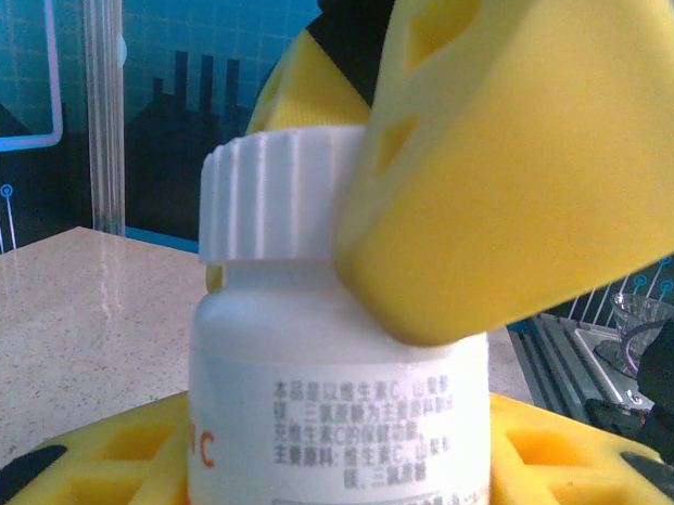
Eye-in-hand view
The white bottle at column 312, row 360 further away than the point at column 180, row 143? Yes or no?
No
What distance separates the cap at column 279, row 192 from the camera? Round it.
About 5 cm
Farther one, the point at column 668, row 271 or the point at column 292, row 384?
The point at column 668, row 271
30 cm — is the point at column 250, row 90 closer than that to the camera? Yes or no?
No
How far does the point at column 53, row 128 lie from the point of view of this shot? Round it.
About 62 cm
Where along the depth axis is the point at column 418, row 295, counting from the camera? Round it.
About 4 cm
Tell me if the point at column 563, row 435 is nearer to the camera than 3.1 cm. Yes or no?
No
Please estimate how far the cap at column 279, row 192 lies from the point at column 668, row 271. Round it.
About 73 cm
